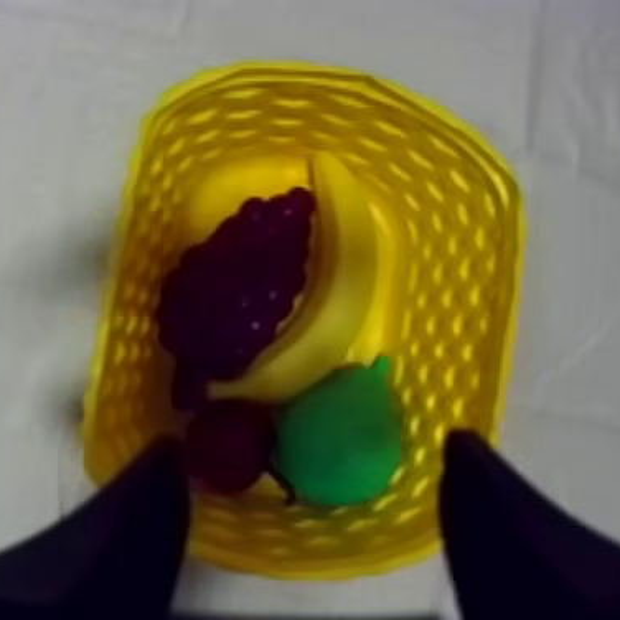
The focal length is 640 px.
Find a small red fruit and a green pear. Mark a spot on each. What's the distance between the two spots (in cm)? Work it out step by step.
Small red fruit: at (228, 441), depth ≈ 30.3 cm
Green pear: at (337, 439), depth ≈ 30.2 cm
Offset in the image plane ≈ 5.3 cm
Depth offset = 30.3 - 30.2 = 0.1 cm
Total distance = √(offset in the image plane² + depth offset²) = √(5.3² + 0.1²) = 5.3 cm
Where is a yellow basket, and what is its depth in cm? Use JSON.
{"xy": [488, 248], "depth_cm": 30.8}
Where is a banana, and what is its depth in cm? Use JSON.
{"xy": [353, 272], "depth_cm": 34.4}
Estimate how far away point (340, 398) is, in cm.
31.8
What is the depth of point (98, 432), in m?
0.23
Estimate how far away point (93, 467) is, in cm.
22.7
